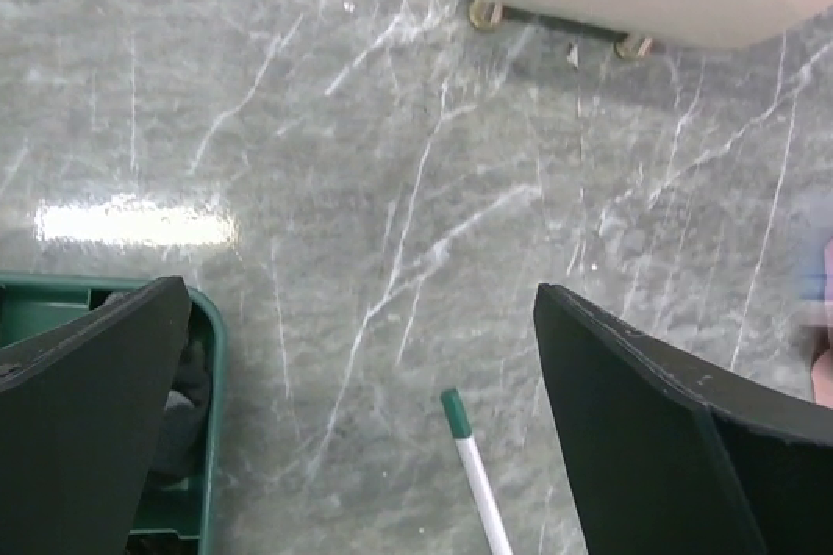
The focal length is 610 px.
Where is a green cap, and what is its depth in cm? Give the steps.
Location: (457, 416)
Edge pixels: (447, 389), (464, 438)
Apparent size = √((464 - 447)² + (438 - 389)²) = 52 px
Real size ≈ 3.3 cm
Depth = focal length × real size / apparent size = 610 × 3.3 / 52 = 38.7 cm
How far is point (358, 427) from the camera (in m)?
0.389
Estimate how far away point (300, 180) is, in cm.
40.0
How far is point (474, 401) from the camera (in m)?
0.411
